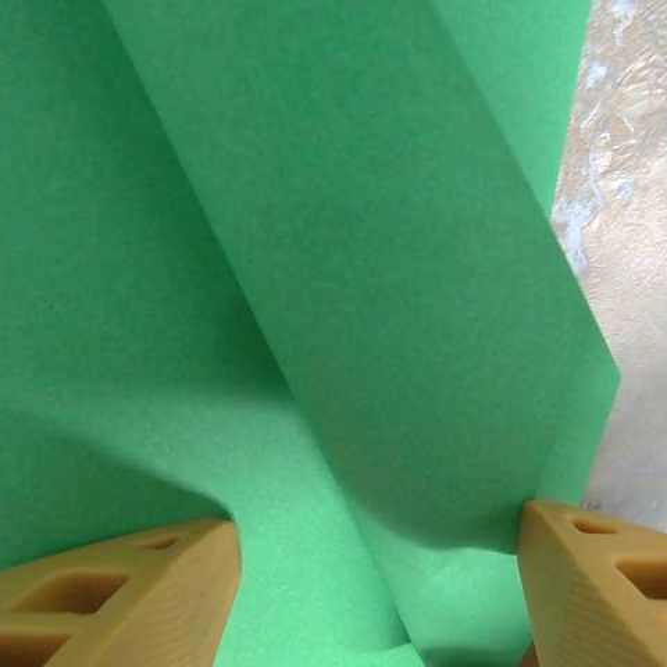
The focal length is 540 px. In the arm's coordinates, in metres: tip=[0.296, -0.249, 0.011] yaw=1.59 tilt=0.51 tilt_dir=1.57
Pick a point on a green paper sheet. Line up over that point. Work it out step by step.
Green paper sheet: at (109, 396)
Spot straight below the gripper: (365, 527)
Error right in the picture ≈ -0.034 m
Error up in the picture ≈ 0.034 m
Picture right, in the arm's axes = (cos(yaw), sin(yaw)) = (cos(1.59), sin(1.59)) = (-0.019, 1.000)
Picture up, in the arm's axes = (-sin(yaw), cos(yaw)) = (-1.000, -0.019)
Move = error right × picture right + error up × picture up = -0.034 × (-0.019, 1.000) + 0.034 × (-1.000, -0.019) = (-0.033, -0.035) m
New position = tip + move = (0.296, -0.249) + (-0.033, -0.035) = (0.263, -0.284) m
Distance to move = √((-0.033)² + (-0.035)²) = 0.048 m
Lined up before the move (within 0.02 m)? 0.048 ≥ 0.02, so no
